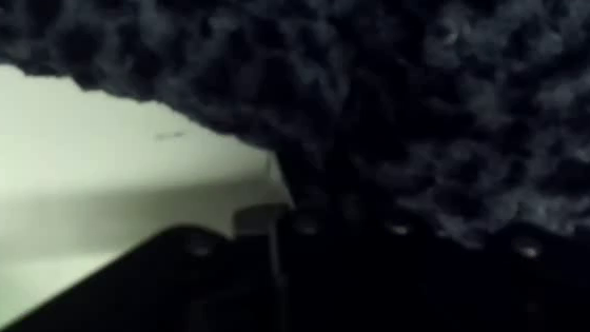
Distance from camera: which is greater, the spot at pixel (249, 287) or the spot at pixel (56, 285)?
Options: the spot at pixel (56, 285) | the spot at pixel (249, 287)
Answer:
the spot at pixel (56, 285)
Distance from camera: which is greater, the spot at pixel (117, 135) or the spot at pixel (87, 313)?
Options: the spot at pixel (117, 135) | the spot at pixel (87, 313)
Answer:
the spot at pixel (117, 135)
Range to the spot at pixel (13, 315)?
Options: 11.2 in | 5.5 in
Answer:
11.2 in
